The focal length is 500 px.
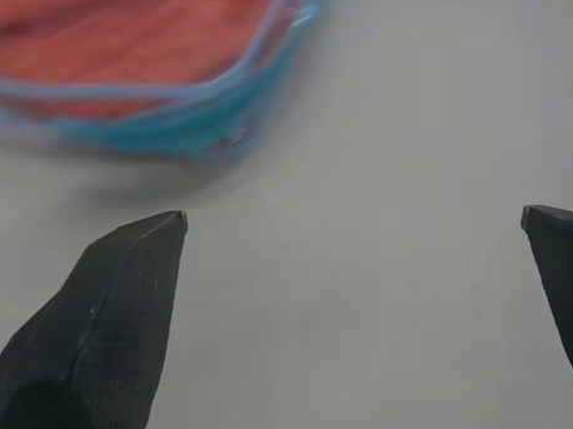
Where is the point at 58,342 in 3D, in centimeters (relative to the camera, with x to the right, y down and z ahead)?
(-2.7, 1.5, 6.1)

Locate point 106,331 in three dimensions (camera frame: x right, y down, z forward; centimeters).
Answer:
(-2.3, 1.5, 6.5)

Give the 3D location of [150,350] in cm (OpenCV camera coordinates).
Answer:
(-2.2, 2.2, 8.1)

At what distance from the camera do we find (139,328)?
3.00 inches

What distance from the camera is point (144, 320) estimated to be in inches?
3.07

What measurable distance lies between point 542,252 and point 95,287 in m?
0.08

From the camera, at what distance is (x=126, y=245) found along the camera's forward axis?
76mm

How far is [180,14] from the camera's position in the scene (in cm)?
25.9

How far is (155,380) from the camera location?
8.5cm

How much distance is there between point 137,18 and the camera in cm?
26.1

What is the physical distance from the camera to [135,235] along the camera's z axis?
0.08m

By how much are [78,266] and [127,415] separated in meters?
0.02

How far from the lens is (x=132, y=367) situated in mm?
73

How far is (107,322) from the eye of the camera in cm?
6.6
